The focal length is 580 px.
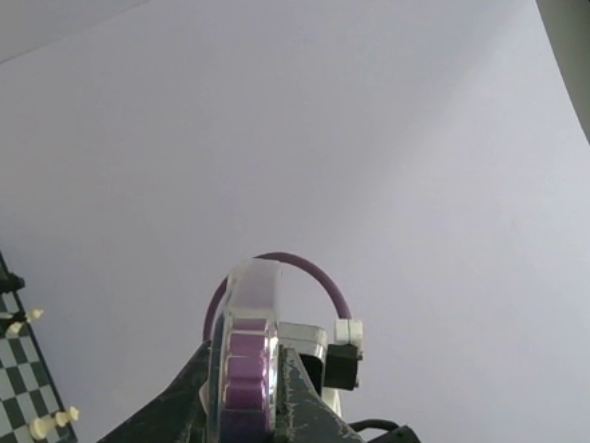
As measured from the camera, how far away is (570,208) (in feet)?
2.94

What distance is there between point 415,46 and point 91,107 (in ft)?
1.64

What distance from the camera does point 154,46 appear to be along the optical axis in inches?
34.61

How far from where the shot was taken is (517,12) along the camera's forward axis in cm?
93.6

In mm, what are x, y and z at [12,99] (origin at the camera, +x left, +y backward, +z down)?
(420, -853, -180)

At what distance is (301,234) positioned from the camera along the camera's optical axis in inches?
33.42

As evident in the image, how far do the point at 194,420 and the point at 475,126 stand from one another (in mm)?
881

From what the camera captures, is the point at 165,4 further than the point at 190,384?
Yes

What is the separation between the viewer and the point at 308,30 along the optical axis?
35.46 inches

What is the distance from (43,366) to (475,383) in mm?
613

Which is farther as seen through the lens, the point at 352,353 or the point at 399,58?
the point at 399,58

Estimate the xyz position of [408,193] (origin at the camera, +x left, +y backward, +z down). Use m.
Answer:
(-0.170, -0.876, -0.041)

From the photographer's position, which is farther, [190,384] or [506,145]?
[506,145]

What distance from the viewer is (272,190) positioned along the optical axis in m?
0.86

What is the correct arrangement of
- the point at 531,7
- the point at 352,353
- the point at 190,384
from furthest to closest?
the point at 531,7 > the point at 352,353 > the point at 190,384

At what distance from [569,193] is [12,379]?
32.64 inches

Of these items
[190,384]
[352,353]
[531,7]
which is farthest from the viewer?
[531,7]

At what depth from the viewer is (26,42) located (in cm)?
84.0

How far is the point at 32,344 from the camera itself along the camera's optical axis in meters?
0.76

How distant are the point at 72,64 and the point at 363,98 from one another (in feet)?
1.44

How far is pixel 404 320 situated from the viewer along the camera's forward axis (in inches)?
33.06

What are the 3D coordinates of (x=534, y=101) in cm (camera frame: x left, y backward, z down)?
(-37.3, -91.9, -18.6)

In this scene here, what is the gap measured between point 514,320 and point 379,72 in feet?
1.40
